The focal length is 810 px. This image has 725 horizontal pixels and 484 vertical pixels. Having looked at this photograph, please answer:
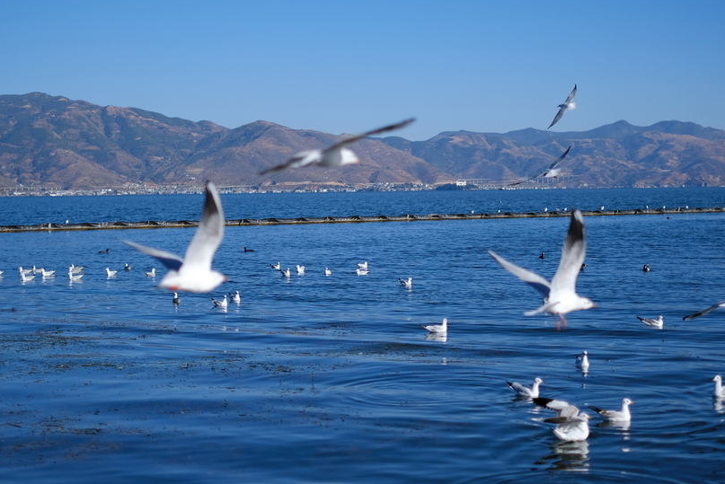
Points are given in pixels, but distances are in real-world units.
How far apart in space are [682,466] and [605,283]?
72.4ft

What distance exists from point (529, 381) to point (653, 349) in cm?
475

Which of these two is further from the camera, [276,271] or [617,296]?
[276,271]

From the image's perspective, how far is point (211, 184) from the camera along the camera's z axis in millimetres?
6658

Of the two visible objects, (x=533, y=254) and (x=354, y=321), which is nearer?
(x=354, y=321)

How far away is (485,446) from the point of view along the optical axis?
1254 centimetres

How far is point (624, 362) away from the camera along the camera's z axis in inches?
722

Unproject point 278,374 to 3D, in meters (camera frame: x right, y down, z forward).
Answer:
(-1.77, 2.79, 17.05)

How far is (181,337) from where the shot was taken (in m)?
21.7

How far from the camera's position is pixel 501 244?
57986 millimetres

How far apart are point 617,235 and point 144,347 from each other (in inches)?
1996

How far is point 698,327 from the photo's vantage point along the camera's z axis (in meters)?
22.4

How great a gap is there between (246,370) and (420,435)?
219 inches

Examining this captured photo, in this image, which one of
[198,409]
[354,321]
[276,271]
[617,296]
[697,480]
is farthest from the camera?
[276,271]

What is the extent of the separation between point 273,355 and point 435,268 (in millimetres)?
22066

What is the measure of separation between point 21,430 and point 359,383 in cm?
636

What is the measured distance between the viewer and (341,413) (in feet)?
47.1

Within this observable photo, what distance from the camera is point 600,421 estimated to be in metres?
13.6

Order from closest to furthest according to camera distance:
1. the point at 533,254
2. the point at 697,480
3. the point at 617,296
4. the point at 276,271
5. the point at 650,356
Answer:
the point at 697,480 < the point at 650,356 < the point at 617,296 < the point at 276,271 < the point at 533,254

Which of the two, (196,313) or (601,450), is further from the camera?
(196,313)

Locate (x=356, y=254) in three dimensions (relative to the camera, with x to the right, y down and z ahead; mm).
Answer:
(-391, 781, 50339)

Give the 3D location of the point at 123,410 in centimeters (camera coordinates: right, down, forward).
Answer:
(-423, 299, 1434)

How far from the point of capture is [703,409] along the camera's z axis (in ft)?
47.1
